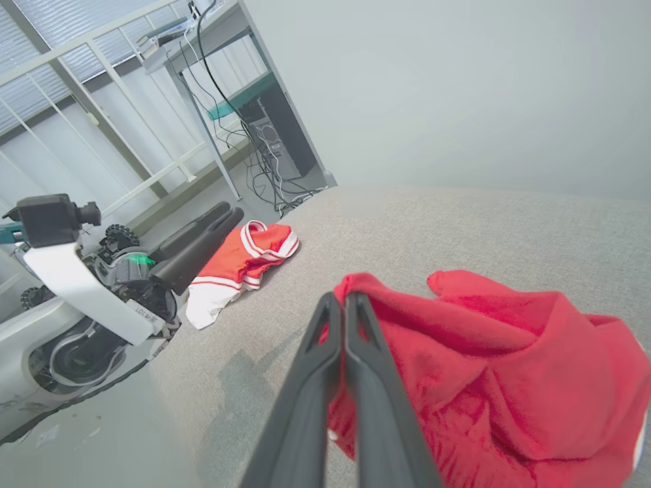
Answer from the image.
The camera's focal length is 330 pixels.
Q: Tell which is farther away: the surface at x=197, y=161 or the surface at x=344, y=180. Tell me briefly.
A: Looks like the surface at x=197, y=161.
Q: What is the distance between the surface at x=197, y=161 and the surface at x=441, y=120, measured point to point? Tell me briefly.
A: Just about 245.7 cm.
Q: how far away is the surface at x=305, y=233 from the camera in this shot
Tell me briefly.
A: Depth: 58.6 cm.
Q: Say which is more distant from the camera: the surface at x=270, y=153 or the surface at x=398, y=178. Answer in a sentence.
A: That would be the surface at x=270, y=153.
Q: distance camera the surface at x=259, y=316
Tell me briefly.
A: Looks like 45.9 cm.
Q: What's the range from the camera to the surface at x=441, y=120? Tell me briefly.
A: Approximately 74.5 cm.
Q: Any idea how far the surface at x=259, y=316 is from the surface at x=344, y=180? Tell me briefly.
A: 75.3 cm or so.
